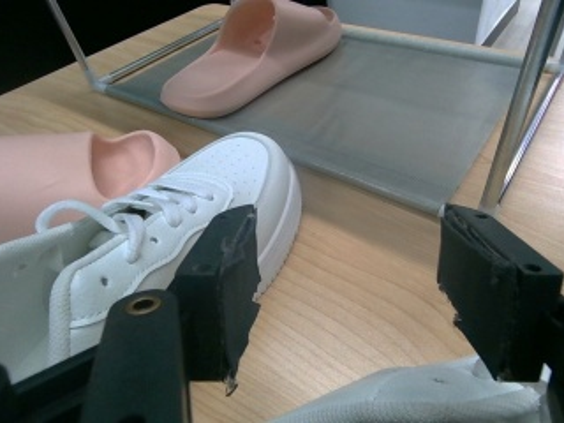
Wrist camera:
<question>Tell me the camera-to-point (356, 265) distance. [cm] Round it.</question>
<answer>25 centimetres</answer>
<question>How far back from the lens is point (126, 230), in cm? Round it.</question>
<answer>18 centimetres</answer>
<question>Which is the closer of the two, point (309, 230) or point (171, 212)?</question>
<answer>Point (171, 212)</answer>
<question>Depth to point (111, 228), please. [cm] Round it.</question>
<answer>18 centimetres</answer>
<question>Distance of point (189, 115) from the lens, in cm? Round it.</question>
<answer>40 centimetres</answer>
